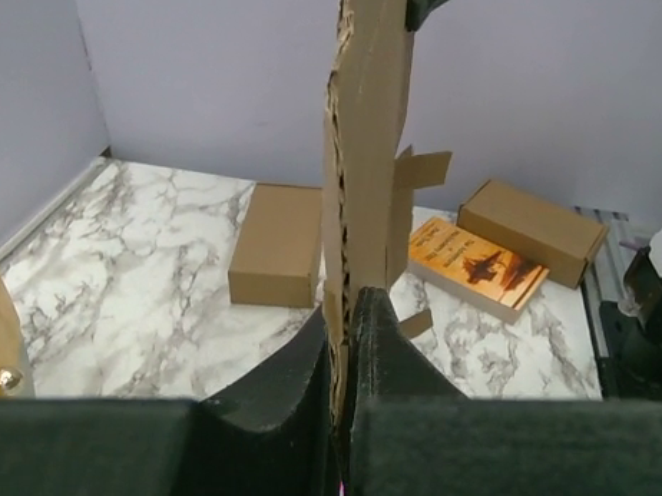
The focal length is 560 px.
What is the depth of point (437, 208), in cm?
89.2
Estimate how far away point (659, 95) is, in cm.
74.9
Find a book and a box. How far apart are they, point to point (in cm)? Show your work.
Book: pixel (480, 273), depth: about 70.9 cm
Box: pixel (543, 231), depth: about 73.6 cm
Offset across the image: about 10.2 cm
Depth offset = 73.6 - 70.9 = 2.7 cm
Distance = sqrt(offset across the image^2 + depth offset^2) = sqrt(10.2^2 + 2.7^2) = 10.6 cm
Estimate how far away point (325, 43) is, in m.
0.77
